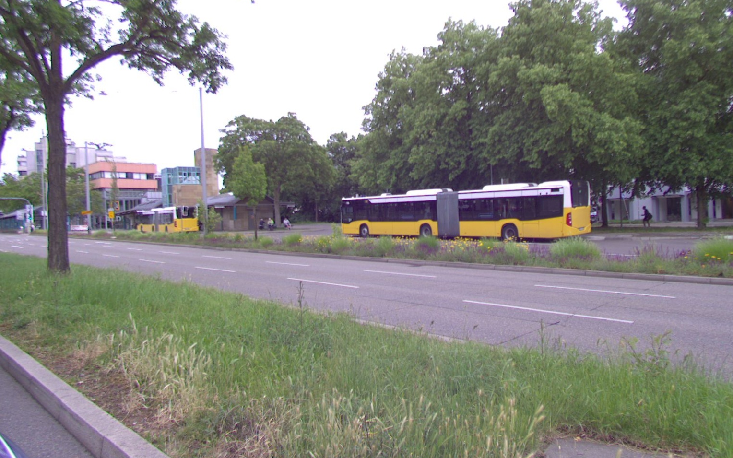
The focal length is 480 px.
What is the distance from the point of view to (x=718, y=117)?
2615cm

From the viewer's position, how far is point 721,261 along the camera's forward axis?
1170 cm

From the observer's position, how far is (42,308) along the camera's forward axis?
7213 millimetres

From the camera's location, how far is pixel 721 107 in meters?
24.4

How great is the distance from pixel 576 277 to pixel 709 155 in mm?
17615

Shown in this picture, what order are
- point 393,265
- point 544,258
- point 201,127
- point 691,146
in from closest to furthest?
1. point 544,258
2. point 393,265
3. point 691,146
4. point 201,127

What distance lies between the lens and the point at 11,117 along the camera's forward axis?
16.6 metres

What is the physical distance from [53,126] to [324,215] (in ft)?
220

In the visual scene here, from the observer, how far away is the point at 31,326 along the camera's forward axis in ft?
21.6

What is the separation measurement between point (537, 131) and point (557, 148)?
107 inches

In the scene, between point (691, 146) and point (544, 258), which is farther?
point (691, 146)

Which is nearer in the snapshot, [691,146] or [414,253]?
[414,253]

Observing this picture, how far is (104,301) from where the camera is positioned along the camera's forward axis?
307 inches

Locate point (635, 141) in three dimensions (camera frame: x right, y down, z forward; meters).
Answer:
(13.62, -4.32, 23.44)

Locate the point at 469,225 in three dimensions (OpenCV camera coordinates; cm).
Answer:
(592, -21, 2712)

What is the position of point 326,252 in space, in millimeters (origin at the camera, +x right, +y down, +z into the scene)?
(-1848, 1071, 22640)

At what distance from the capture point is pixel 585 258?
14.3 metres

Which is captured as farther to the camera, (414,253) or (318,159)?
(318,159)

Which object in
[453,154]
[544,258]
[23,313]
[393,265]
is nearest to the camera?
[23,313]

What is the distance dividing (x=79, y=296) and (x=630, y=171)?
2596 cm

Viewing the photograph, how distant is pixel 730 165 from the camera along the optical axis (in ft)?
77.7

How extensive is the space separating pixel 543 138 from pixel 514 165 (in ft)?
15.5

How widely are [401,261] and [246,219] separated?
42.5 metres
